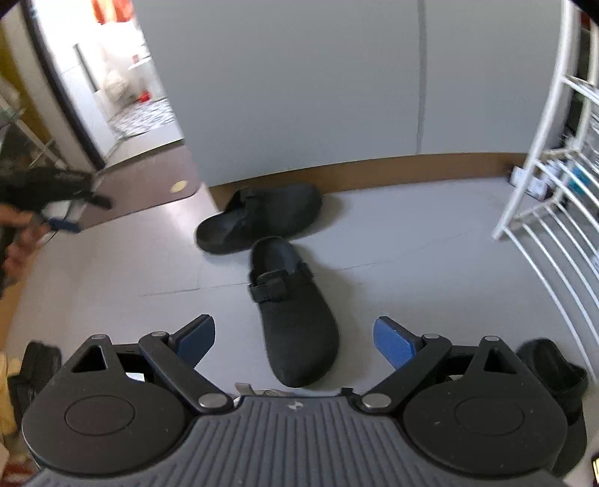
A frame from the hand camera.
<question>How far away does the surface at x=173, y=362 sit from the point where this was shot, in cm? Answer in JSON.</question>
<answer>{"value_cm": 7.4}</answer>
<question>How far away does the surface at x=470, y=82 sit from the point where this was shot, in cm? Answer in JSON.</question>
<answer>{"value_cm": 40.8}</answer>
<question>How far away does the surface at x=511, y=160 sit from the point where this was shot, in cm? Answer in JSON.</question>
<answer>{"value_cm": 55.9}</answer>
<question>How far away does the surface at x=176, y=102 sit from the point where this was shot, in cm? Answer in JSON.</question>
<answer>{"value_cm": 43.7}</answer>
<question>How far away does the surface at x=229, y=378 sit from the point where this was shot, in cm? Answer in JSON.</question>
<answer>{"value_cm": 43.0}</answer>
<question>How far away does the surface at x=204, y=127 sit from the point where this was shot, in cm? Answer in JSON.</question>
<answer>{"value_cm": 48.8}</answer>
